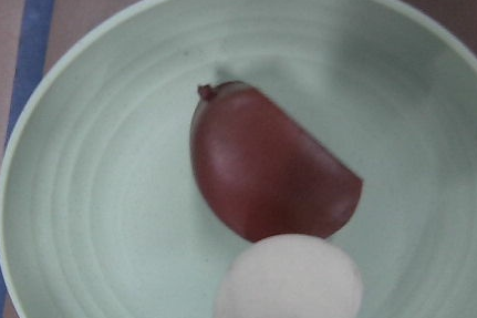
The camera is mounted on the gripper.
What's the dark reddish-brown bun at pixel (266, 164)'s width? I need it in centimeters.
4.1 centimeters
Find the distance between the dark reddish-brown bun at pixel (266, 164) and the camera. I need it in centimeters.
16.2 centimeters
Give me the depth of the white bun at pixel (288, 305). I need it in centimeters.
15.5 centimeters
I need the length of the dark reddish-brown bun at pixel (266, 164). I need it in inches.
2.4 inches
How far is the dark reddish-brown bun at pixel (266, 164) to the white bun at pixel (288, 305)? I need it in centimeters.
4.4 centimeters
